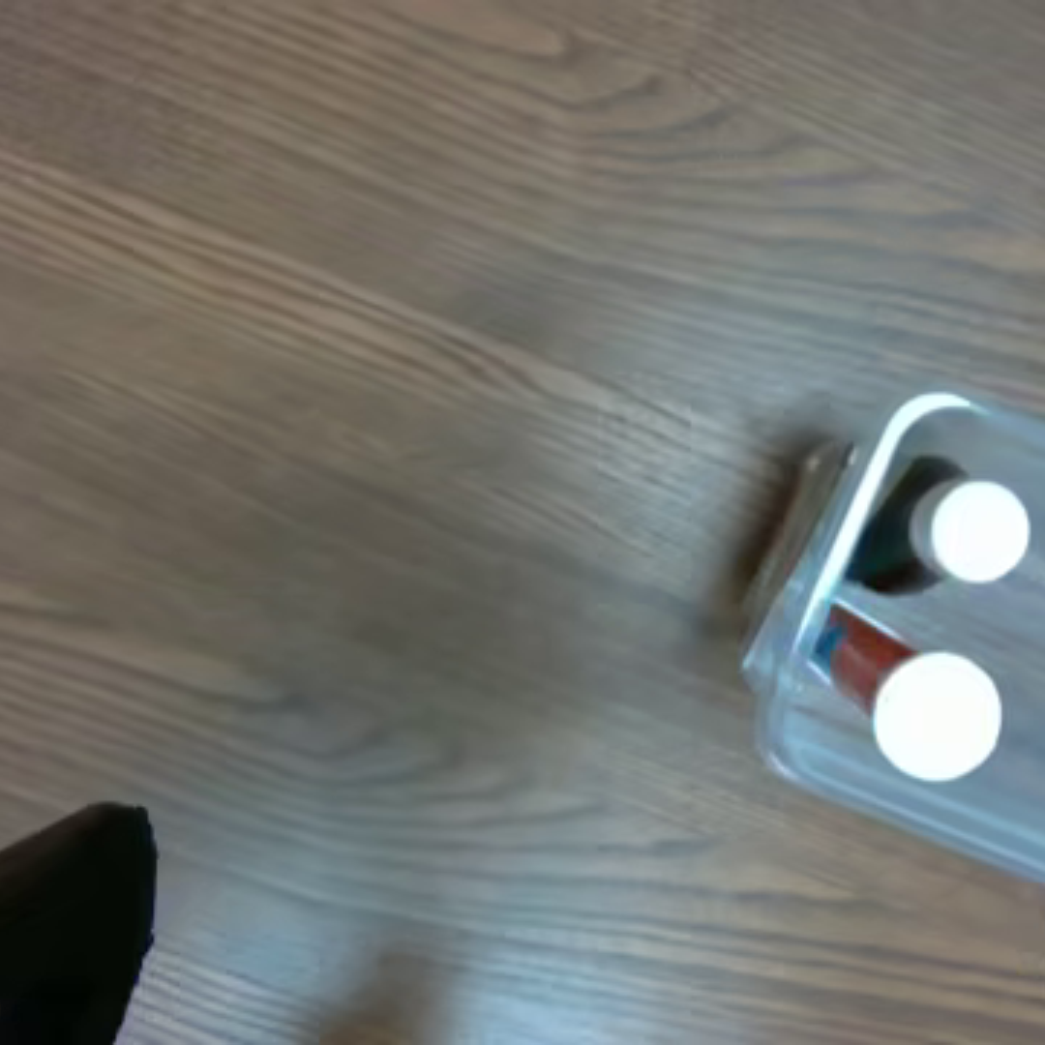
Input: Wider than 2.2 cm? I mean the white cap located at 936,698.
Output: yes
